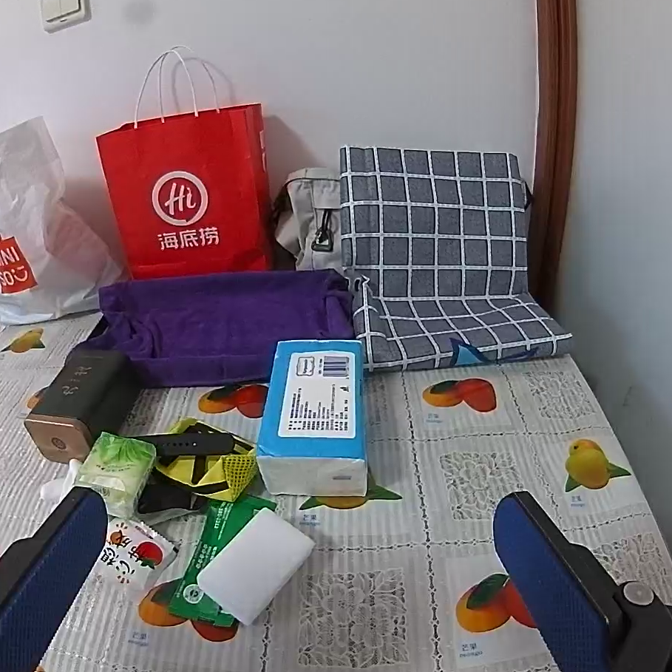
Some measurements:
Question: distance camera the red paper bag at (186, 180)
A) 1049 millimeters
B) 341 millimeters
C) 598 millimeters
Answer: C)

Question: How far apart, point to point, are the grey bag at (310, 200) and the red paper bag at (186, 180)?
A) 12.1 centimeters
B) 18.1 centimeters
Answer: B)

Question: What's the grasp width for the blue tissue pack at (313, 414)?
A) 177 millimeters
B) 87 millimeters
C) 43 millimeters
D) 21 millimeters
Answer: B)

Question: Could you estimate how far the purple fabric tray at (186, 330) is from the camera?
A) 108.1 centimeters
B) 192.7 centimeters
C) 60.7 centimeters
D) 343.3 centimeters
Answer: C)

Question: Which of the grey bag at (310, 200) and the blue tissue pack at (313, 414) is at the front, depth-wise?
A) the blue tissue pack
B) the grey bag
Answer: A)

